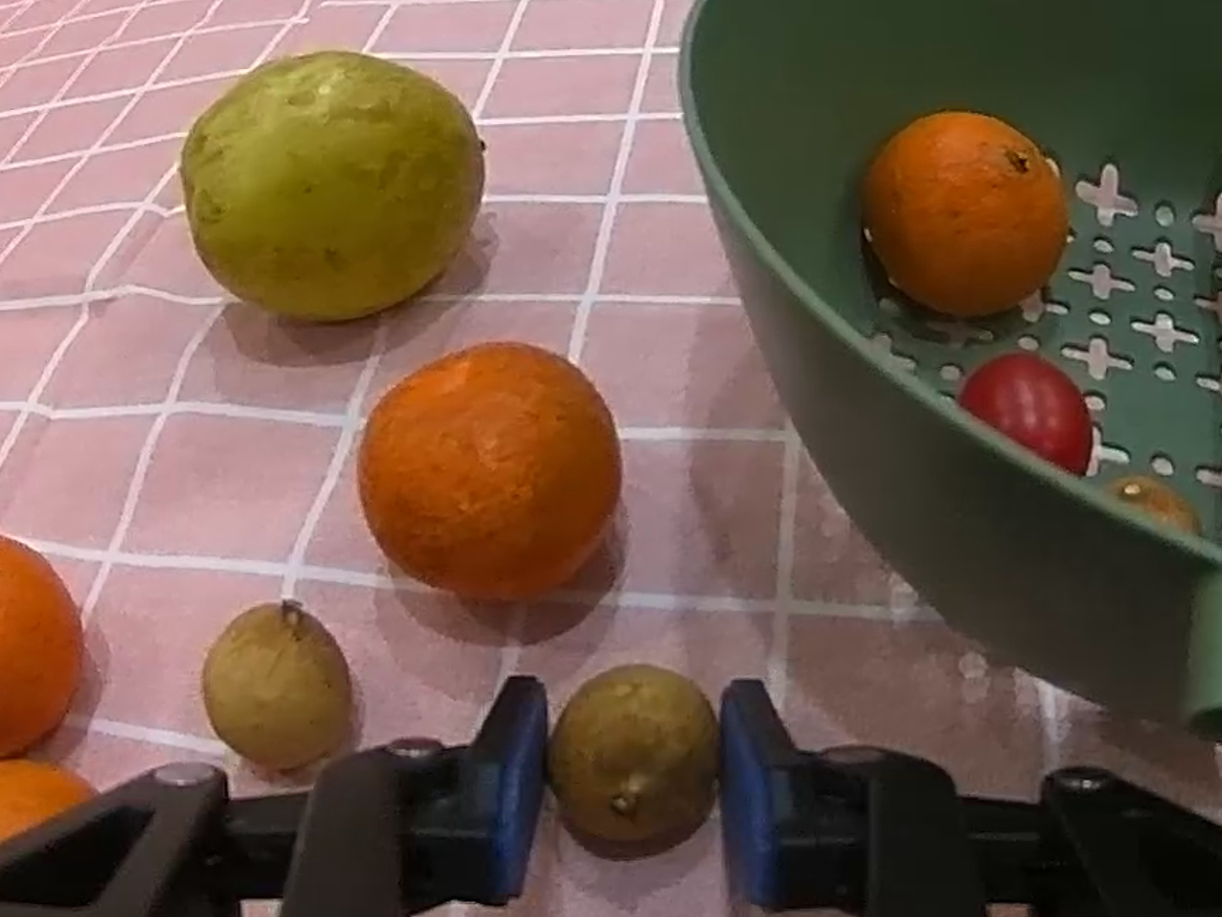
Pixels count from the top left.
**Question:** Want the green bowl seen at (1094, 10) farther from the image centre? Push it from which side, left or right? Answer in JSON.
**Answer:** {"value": "left"}

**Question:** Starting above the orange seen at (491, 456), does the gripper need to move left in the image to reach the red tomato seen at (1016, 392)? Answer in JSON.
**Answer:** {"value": "no"}

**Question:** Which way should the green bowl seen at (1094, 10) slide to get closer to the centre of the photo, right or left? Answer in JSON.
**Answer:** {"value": "left"}

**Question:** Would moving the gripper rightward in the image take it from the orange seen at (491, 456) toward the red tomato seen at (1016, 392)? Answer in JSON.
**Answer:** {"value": "yes"}

